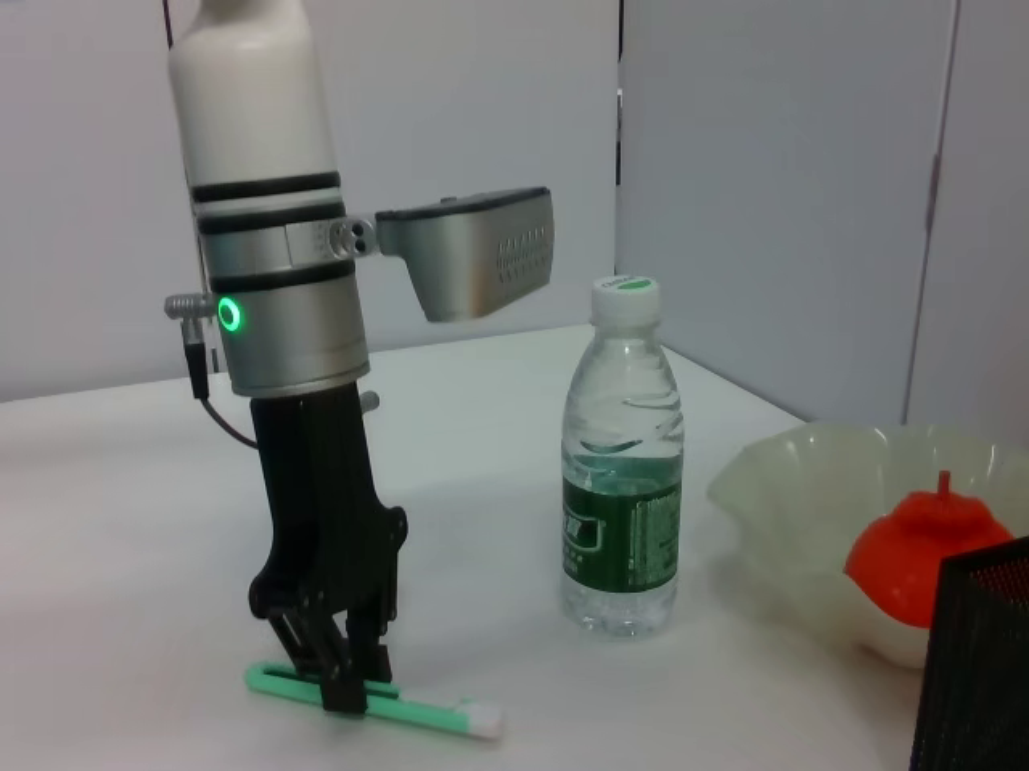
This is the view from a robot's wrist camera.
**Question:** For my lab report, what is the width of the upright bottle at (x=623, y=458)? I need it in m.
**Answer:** 0.059 metres

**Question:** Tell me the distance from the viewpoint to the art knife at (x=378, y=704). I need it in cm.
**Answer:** 43.8 centimetres

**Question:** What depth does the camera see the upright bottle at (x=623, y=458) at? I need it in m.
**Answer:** 0.459 metres

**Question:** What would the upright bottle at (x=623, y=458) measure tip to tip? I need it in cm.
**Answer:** 18.1 centimetres

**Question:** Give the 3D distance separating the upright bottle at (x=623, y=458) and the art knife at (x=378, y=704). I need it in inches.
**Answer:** 6.2 inches

